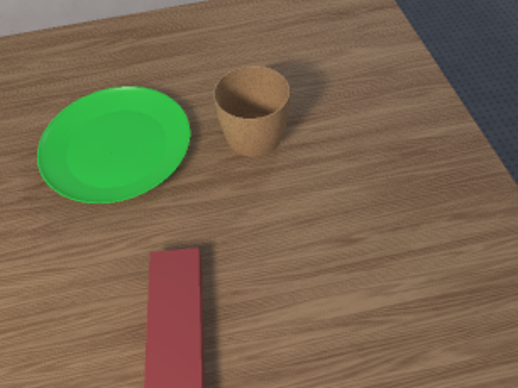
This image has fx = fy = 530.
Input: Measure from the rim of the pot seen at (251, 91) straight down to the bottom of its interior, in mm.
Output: 96 millimetres.
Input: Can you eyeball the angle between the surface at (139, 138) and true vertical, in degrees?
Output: 90 degrees.
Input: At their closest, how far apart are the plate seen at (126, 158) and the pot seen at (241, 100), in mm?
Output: 53 millimetres.
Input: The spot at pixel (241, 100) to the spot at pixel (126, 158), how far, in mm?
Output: 213 millimetres.
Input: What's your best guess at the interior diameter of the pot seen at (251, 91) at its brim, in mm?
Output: 113 millimetres.
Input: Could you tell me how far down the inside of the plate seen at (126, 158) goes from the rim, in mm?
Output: 18 millimetres.
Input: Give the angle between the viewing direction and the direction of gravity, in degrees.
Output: 35 degrees.
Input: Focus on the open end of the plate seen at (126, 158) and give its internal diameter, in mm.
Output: 246 millimetres.
